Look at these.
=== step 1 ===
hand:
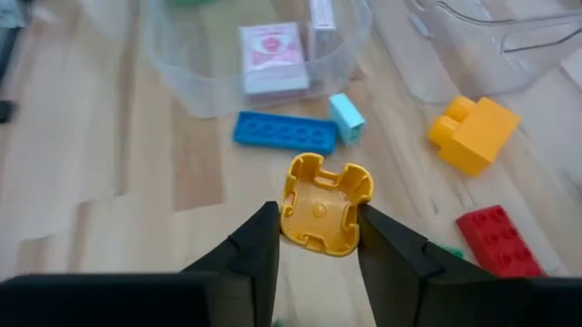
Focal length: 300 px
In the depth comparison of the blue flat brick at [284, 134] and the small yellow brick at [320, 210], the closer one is the small yellow brick.
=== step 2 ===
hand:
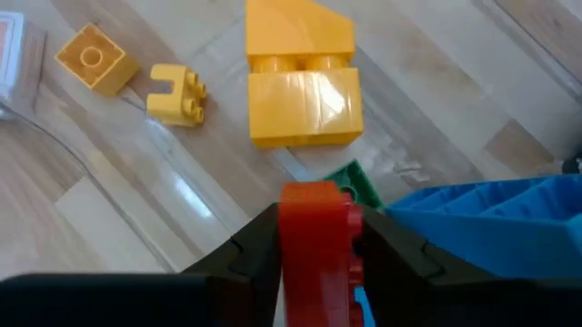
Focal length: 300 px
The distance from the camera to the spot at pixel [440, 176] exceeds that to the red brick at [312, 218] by 114 millimetres.
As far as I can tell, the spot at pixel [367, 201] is 172 millimetres from the camera.
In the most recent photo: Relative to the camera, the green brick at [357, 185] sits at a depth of 171 millimetres.
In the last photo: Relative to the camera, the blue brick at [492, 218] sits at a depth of 89 millimetres.
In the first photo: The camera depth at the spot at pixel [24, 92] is 332 millimetres.
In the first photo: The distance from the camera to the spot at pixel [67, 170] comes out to 285 millimetres.
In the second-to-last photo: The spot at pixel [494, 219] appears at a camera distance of 235 millimetres.
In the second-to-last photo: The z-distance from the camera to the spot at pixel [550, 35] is 246 millimetres.
